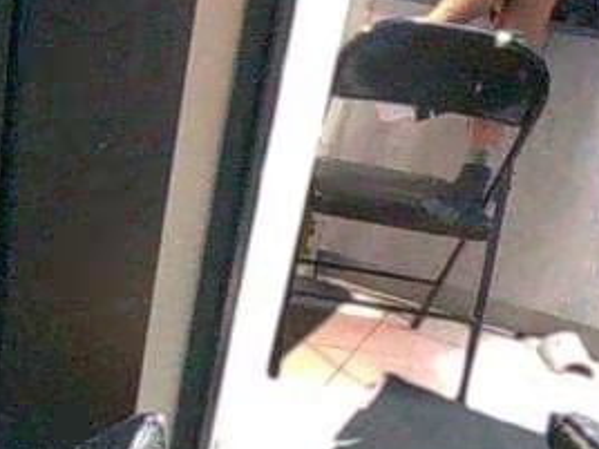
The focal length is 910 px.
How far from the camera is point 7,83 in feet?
0.68

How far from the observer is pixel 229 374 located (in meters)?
1.18

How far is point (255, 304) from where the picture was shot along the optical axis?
121.3 cm

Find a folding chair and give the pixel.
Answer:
(423, 99)

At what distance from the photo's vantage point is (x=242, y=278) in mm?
1132

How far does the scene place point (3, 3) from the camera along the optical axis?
0.20 m

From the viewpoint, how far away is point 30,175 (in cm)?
22.7

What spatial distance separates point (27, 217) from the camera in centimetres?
23.2

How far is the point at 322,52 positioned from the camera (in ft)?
3.96
